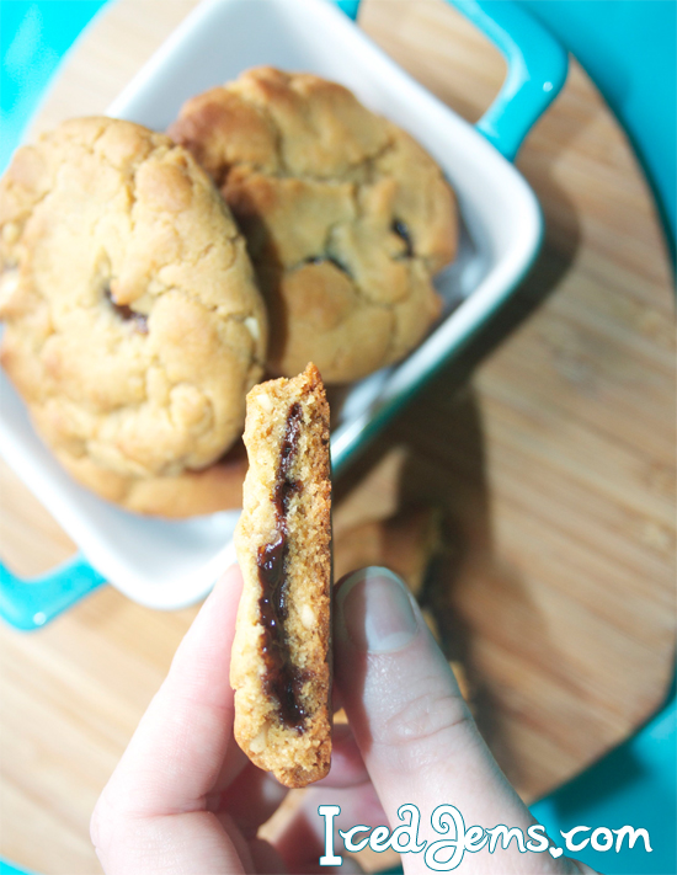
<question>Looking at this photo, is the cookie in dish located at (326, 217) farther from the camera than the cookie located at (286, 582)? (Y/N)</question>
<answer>Y.</answer>
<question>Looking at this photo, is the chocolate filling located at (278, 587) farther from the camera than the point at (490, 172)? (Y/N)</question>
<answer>N.</answer>
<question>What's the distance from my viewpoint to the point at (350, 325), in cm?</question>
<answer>Roughly 22.5 centimeters.</answer>
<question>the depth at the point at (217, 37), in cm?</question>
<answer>The depth is 23.6 centimeters.</answer>
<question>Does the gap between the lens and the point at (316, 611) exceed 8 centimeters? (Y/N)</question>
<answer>Y.</answer>
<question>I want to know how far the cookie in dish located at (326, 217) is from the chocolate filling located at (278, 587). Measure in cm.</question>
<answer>Close to 10.0 centimeters.</answer>
